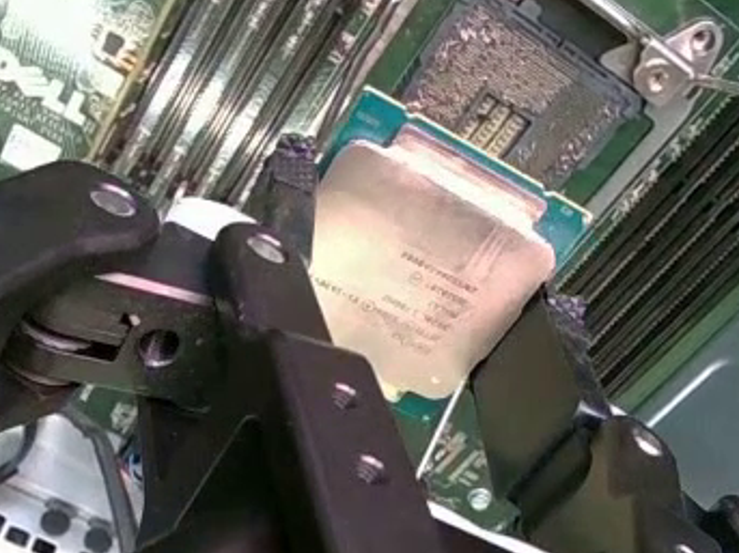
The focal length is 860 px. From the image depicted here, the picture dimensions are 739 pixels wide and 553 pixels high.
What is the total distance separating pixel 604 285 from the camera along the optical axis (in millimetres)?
236

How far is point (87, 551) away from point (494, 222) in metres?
0.224

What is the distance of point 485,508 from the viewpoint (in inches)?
11.02

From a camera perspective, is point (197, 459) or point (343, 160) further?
point (343, 160)

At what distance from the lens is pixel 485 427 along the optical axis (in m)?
0.147

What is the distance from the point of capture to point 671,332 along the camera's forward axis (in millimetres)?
241

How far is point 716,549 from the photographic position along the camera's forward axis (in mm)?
97

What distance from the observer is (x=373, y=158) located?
13.8cm

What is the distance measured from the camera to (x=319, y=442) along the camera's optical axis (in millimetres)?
77

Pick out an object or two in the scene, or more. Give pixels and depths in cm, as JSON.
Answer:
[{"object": "open socket", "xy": [533, 72], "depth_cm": 20.6}, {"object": "cpu", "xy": [429, 265], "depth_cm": 14.7}]

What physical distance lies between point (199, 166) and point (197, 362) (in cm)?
12.1

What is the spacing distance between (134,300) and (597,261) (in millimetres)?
159

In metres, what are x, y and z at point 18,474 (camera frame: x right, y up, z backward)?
(-0.123, -0.070, -0.293)

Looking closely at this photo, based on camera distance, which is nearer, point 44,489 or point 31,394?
point 31,394

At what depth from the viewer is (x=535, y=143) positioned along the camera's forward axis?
8.47 inches

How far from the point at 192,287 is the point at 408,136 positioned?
0.052m

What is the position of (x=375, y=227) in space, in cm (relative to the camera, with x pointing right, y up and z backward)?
(0.1, 0.8, -14.5)

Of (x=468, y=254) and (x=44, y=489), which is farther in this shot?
(x=44, y=489)
